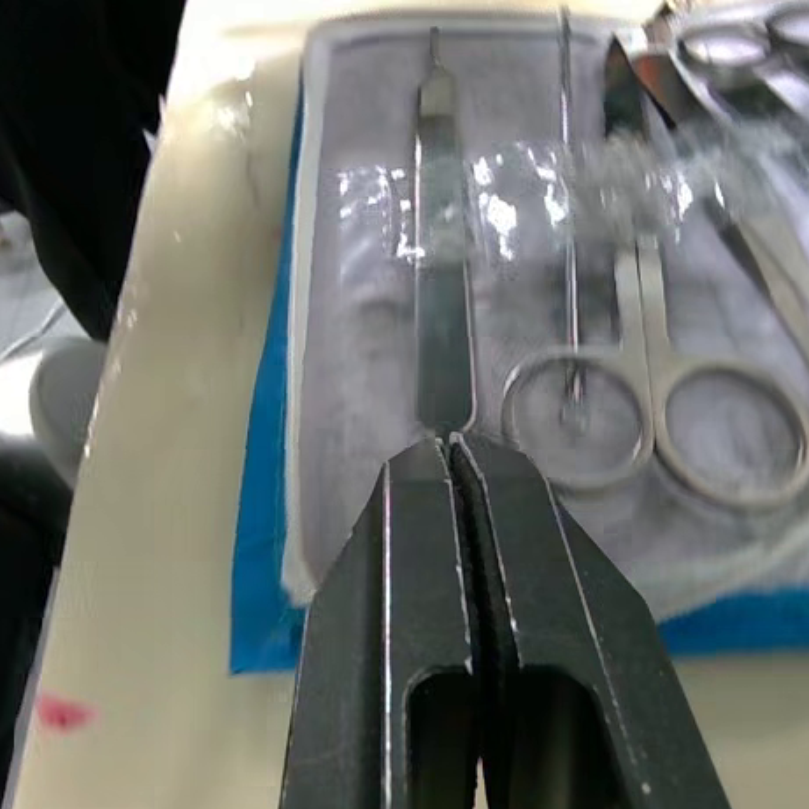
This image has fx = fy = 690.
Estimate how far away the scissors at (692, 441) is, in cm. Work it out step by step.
Actual size ~ 3.6 cm
Endpoints: (589, 347), (766, 508)
Size in pixels = sqrt((766 - 589)**2 + (508 - 347)**2) = 239 px
Distance from the camera = focal length * actual size / size in pixels = 690 * 3.6 / 239 = 10.4 cm
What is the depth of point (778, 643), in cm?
8.9
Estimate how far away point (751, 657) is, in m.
0.089
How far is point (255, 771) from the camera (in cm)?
9.4
